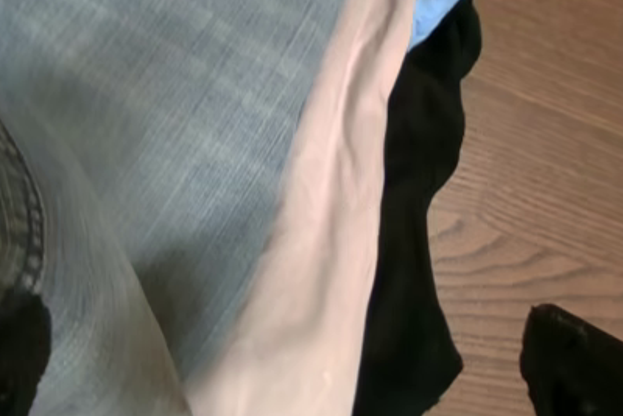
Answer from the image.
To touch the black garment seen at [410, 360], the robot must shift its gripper 0.066 m right, 0.155 m down and 0.124 m forward.
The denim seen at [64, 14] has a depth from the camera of 0.223 m.
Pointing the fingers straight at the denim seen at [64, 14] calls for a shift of 0.100 m left and 0.025 m up.
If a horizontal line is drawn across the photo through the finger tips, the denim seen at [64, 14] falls above it.
